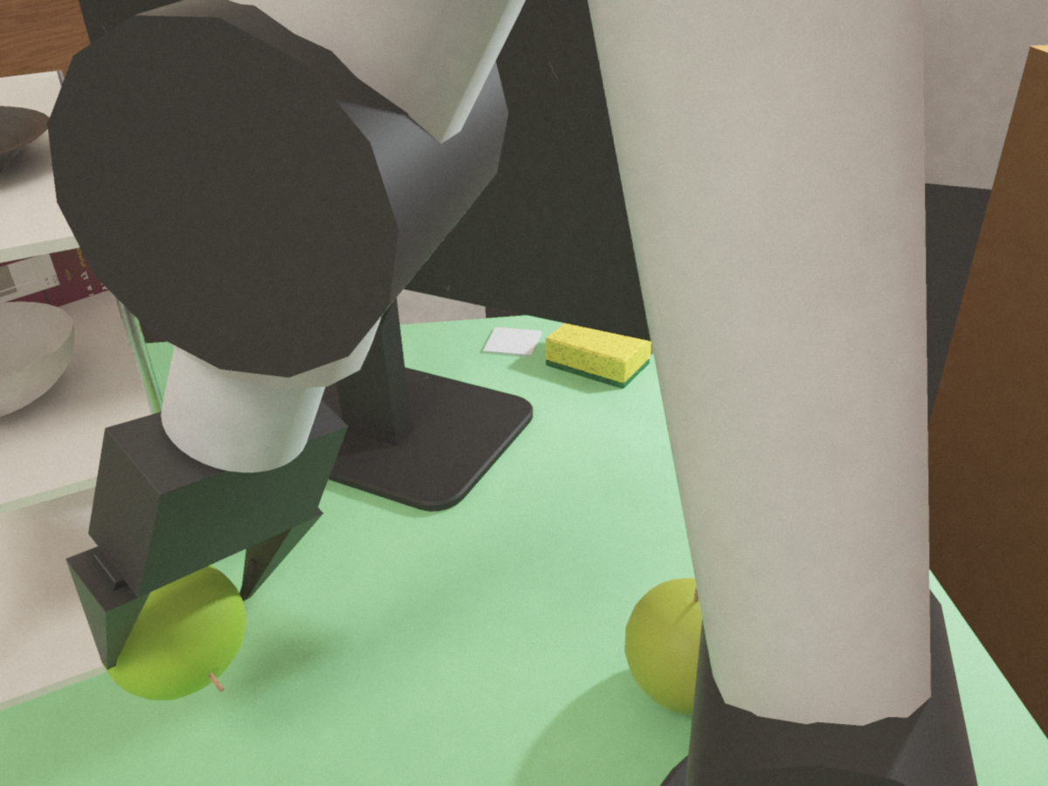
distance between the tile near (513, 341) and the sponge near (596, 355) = 0.115 m
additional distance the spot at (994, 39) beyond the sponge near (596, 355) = 2.703 m
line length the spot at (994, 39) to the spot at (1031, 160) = 3.214 m
